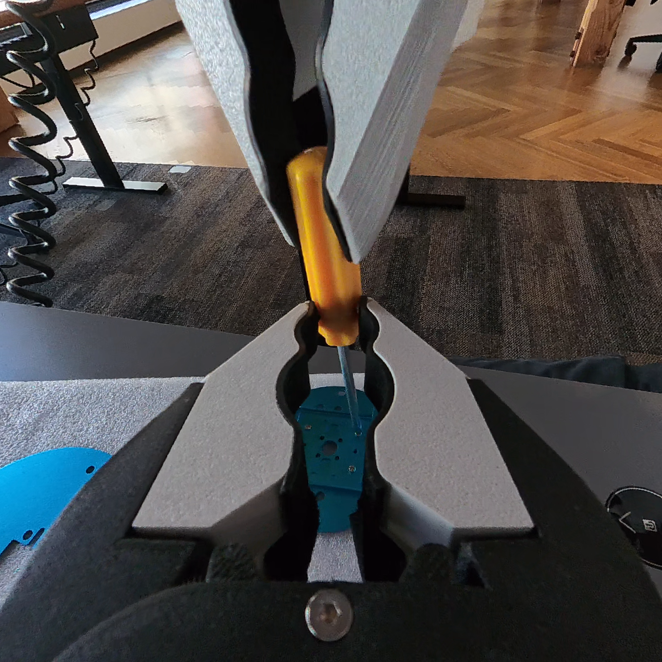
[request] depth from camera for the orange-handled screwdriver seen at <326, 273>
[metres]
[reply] ~0.120 metres
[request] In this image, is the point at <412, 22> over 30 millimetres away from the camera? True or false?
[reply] true
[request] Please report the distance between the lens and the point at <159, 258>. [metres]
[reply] ~1.587 metres
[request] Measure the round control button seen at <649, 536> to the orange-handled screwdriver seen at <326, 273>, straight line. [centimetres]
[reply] ~18.3 centimetres
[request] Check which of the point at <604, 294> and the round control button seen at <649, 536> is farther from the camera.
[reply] the point at <604, 294>
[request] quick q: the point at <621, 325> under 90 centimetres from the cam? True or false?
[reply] false
